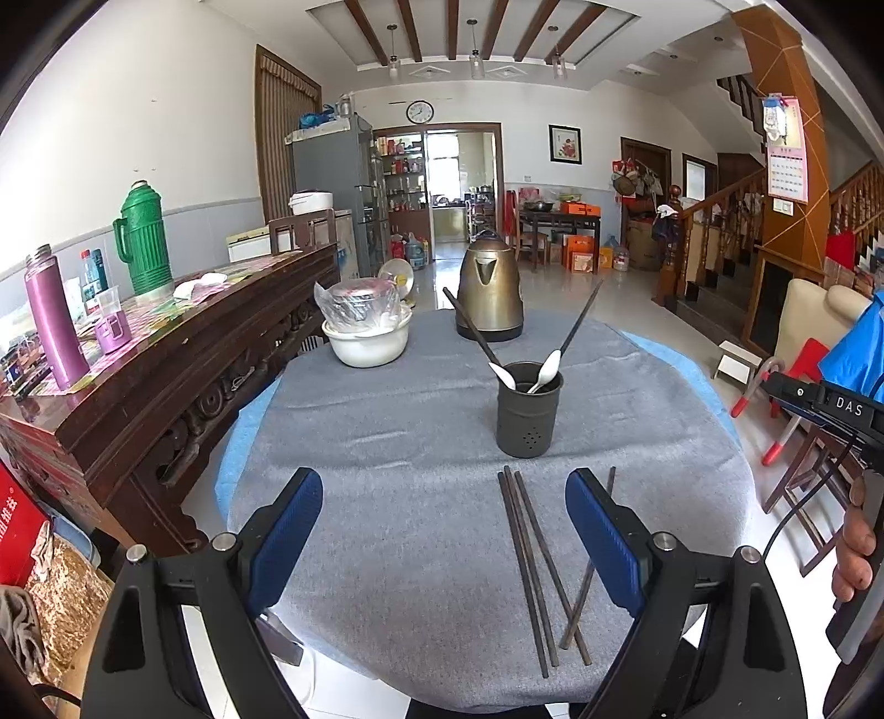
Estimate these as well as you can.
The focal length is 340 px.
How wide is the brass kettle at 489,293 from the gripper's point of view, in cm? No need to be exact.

13 cm

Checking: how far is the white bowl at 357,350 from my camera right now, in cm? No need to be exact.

62 cm

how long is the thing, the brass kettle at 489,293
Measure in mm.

238 mm

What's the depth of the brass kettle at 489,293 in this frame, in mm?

678 mm

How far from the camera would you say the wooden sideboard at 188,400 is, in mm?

400 mm

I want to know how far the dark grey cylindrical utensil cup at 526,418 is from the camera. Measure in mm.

385 mm

